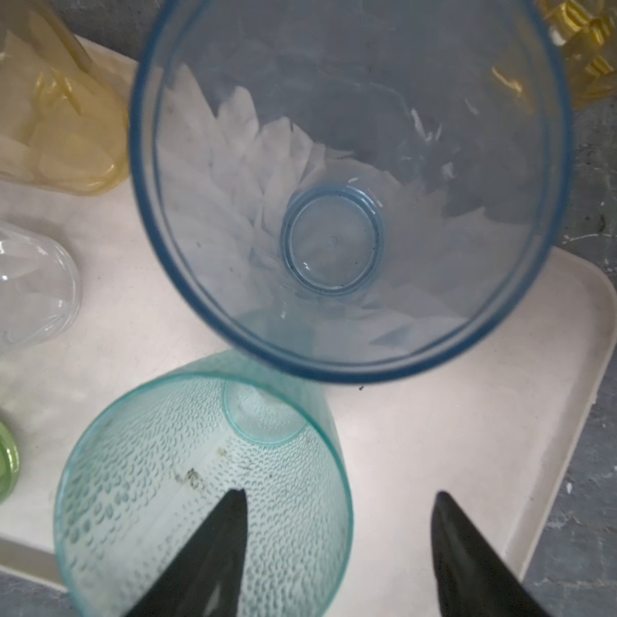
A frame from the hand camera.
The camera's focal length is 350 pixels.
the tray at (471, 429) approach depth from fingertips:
10 cm
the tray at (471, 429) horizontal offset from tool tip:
8 cm right
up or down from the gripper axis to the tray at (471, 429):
down
